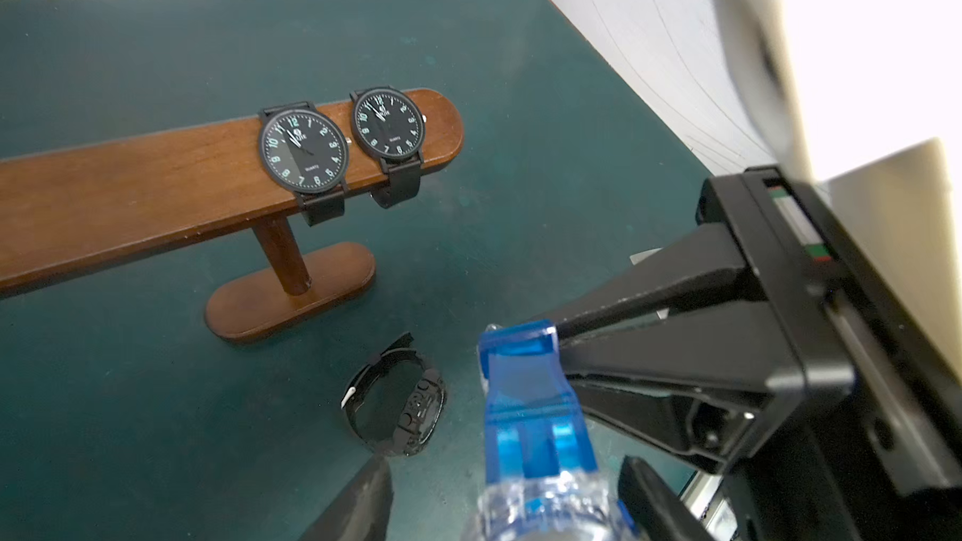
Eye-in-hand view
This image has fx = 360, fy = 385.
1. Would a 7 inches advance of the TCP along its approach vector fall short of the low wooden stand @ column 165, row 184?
Nope.
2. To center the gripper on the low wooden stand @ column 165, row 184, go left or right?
Left.
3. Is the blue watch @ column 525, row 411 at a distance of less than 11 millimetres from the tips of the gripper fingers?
Nope.
